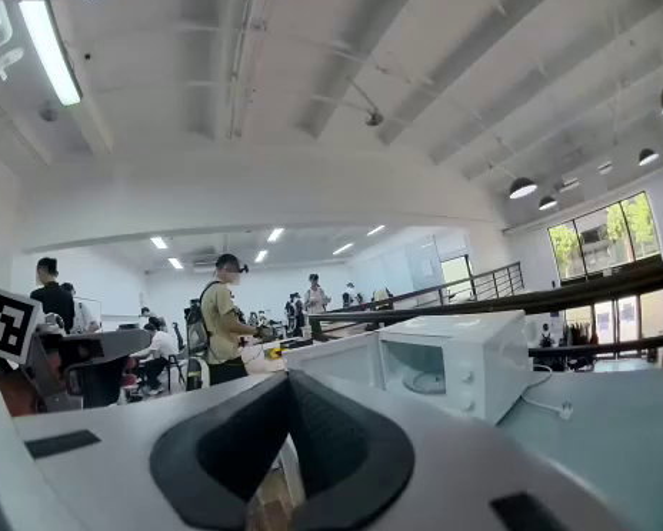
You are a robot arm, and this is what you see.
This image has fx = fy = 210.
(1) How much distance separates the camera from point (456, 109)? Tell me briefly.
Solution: The camera sees point (456, 109) at a depth of 294 centimetres.
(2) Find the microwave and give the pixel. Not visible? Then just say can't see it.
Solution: (459, 363)
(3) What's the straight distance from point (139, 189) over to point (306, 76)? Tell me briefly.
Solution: The distance separating point (139, 189) and point (306, 76) is roughly 234 centimetres.
